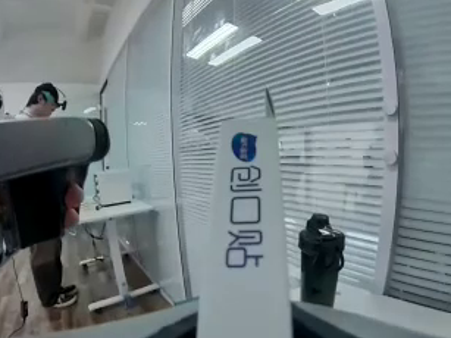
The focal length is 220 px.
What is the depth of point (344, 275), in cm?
56.5
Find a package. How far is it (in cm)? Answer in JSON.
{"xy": [243, 260], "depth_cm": 8.7}
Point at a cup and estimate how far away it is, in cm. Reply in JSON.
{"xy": [322, 257], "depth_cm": 37.6}
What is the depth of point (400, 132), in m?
0.418
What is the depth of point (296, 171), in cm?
65.6
